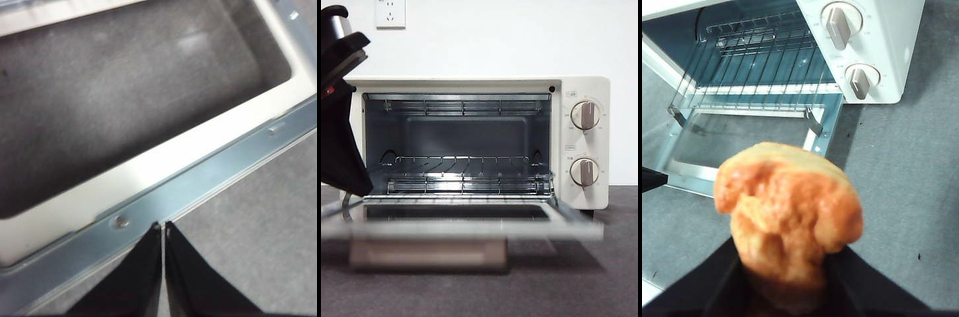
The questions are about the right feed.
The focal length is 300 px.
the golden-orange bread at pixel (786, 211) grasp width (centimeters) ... 3.9
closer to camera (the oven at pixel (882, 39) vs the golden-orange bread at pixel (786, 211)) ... golden-orange bread
